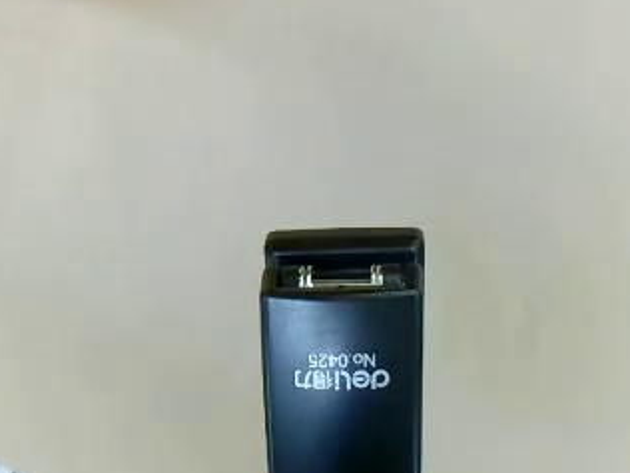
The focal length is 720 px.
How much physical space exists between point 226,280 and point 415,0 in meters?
0.208

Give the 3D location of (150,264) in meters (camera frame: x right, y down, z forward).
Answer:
(-0.105, 0.016, 0.456)

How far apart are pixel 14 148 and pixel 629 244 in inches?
15.83

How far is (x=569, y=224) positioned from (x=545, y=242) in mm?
19

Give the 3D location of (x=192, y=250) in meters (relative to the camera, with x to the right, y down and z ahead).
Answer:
(-0.077, 0.008, 0.452)

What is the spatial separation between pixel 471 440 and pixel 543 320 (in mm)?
93

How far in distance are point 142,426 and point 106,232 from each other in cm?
13.4

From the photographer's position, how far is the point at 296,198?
0.442 meters

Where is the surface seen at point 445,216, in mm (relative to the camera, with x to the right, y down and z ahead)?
(79, -13, 435)

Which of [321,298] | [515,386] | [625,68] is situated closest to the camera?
[321,298]

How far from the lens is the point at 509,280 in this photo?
0.437 meters

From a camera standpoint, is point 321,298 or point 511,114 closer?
point 321,298

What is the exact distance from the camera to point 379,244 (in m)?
0.119

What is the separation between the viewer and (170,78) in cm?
43.8

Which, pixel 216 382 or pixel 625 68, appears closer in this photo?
pixel 625 68

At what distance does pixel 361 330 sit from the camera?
0.112 m

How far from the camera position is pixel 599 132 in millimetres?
420

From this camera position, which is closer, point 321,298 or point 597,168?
point 321,298

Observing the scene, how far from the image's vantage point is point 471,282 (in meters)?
0.440

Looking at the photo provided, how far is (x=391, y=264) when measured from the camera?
0.119 m

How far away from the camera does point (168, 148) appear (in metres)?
0.444

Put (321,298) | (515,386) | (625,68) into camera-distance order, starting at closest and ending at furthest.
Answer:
(321,298)
(625,68)
(515,386)

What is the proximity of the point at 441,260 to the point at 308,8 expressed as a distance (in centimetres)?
17.4
